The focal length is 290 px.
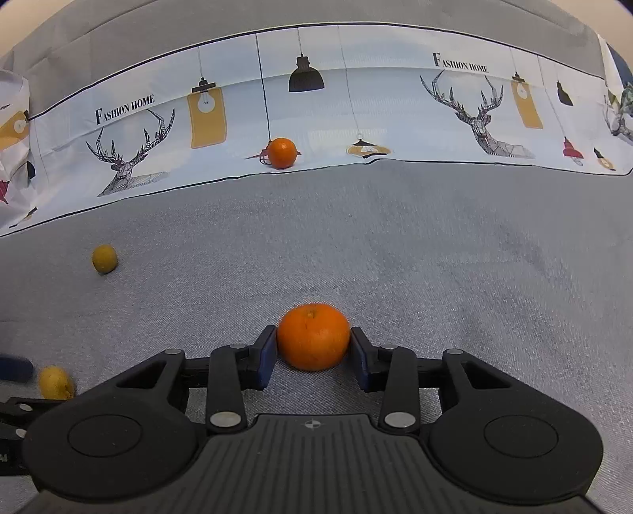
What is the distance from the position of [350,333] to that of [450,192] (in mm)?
229

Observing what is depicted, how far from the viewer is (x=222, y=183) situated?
0.329m

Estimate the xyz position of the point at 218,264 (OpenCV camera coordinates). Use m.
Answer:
(-0.072, 0.000, 0.215)

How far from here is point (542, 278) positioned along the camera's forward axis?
7.03 inches

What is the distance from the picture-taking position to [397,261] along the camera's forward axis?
20.5 cm

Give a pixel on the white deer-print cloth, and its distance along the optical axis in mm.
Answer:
(356,119), 427 mm

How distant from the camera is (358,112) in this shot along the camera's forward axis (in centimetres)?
42.5

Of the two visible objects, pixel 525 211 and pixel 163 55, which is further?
pixel 163 55

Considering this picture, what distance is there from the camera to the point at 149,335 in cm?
16.4

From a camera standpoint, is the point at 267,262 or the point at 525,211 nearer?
the point at 267,262

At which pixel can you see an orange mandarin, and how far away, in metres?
(313, 342), 0.121 metres

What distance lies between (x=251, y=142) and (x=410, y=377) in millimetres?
419

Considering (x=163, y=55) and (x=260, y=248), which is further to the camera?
(x=163, y=55)

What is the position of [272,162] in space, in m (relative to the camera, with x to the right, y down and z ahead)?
(-0.051, -0.125, 0.347)

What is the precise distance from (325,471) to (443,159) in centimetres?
40.6

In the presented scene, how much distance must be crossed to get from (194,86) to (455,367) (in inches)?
19.82

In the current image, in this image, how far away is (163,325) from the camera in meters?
0.171

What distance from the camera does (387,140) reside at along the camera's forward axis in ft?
1.335

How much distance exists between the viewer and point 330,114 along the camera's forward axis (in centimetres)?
42.5
